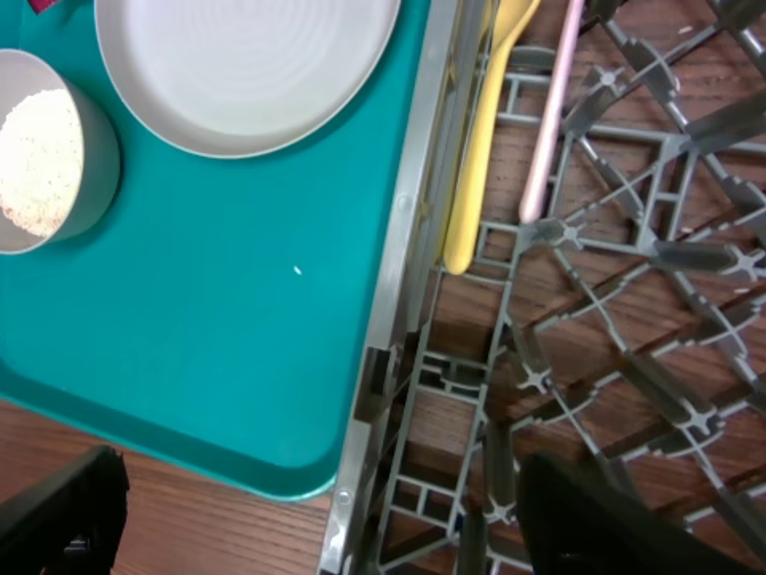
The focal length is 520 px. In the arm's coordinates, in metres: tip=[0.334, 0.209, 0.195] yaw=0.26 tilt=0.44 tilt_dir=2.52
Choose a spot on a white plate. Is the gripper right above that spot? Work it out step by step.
White plate: at (235, 71)
Going straight down, the gripper lands at: (409, 342)
Error right in the picture ≈ -0.114 m
Error up in the picture ≈ 0.139 m
Picture right, in the arm's axes = (cos(yaw), sin(yaw)) = (cos(0.26), sin(0.26)) = (0.966, 0.257)
Picture up, in the arm's axes = (-sin(yaw), cos(yaw)) = (-0.257, 0.966)
Move = error right × picture right + error up × picture up = -0.114 × (0.966, 0.257) + 0.139 × (-0.257, 0.966) = (-0.146, 0.105) m
Target = tip + move = (0.334, 0.209) + (-0.146, 0.105) = (0.188, 0.314) m
Distance to move = √((-0.146)² + 0.105²) = 0.180 m
Lined up (within 0.02 m)? 0.180 ≥ 0.02, so no
